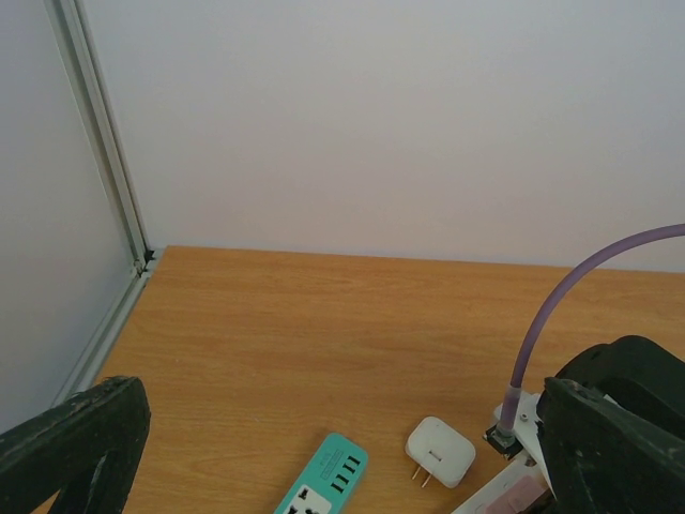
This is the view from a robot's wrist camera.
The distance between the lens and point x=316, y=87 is 54.4 centimeters.
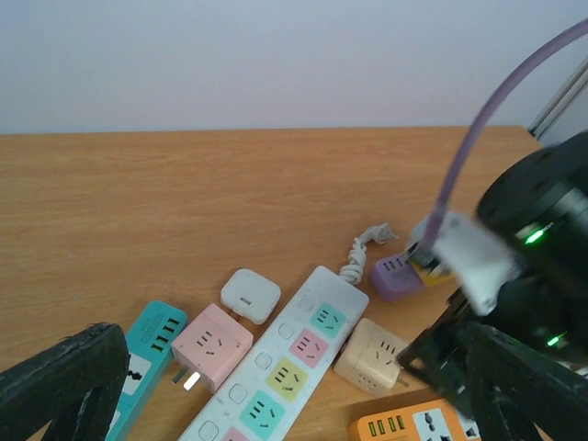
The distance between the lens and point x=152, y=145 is 59.9 centimeters.
